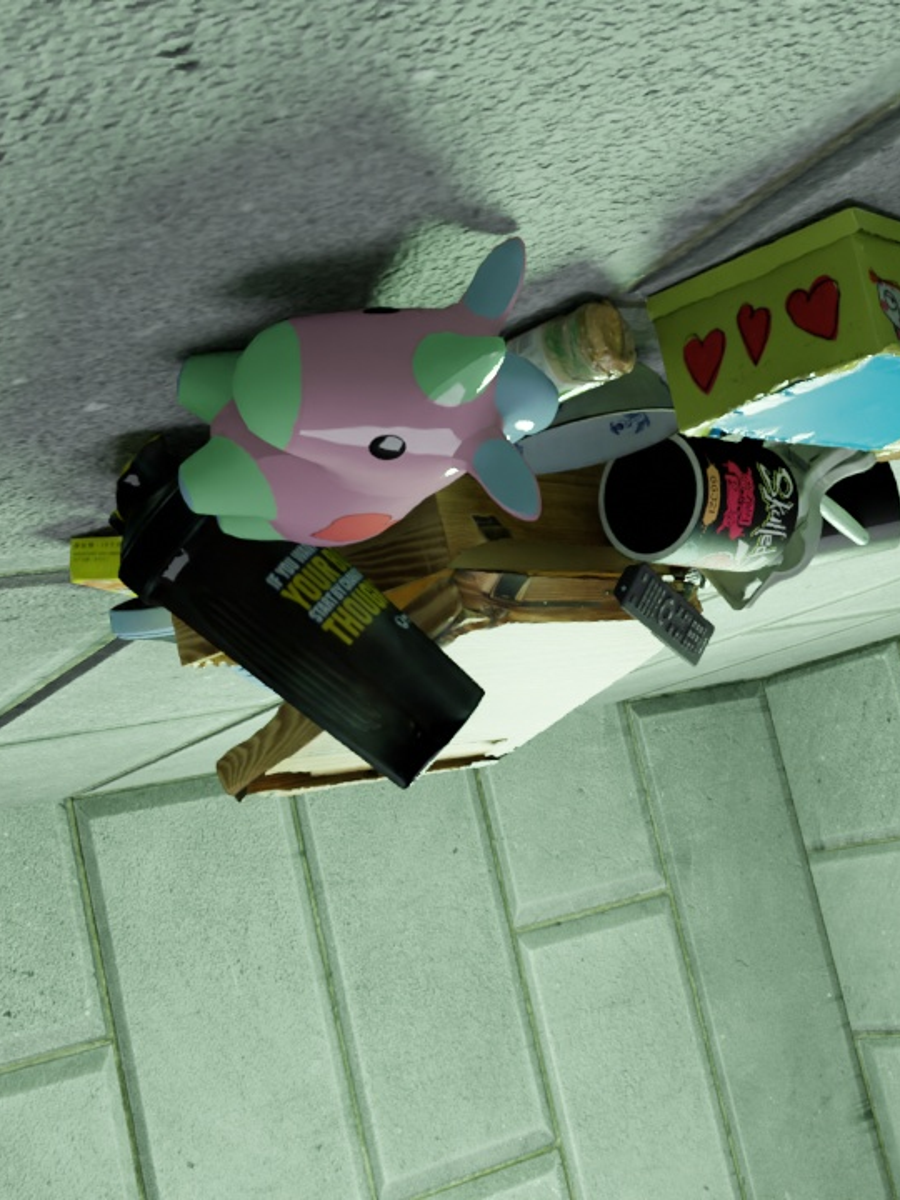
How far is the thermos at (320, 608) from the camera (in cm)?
82.6
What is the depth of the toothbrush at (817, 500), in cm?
115.1
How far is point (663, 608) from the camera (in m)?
0.967
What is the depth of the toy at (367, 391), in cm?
69.9
